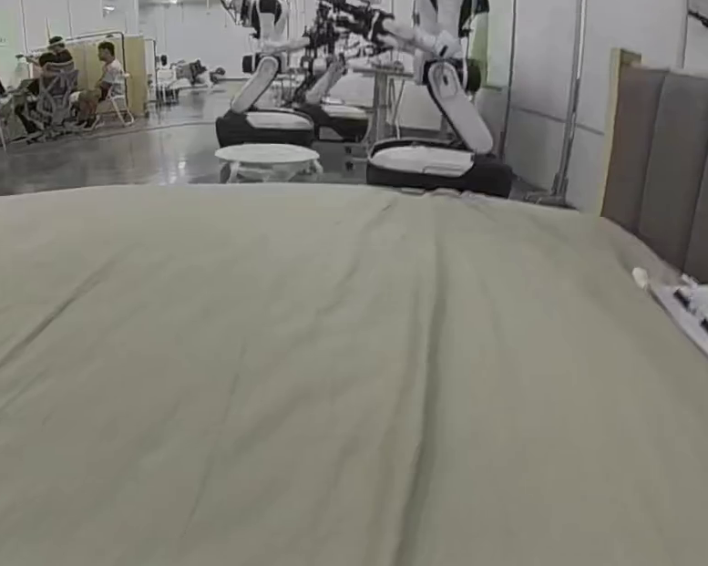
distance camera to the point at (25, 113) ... 548.3 cm
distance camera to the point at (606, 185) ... 108.7 cm
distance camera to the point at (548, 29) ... 337.0 cm
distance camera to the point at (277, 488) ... 27.5 cm
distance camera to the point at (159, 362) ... 38.5 cm
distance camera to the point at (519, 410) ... 37.8 cm
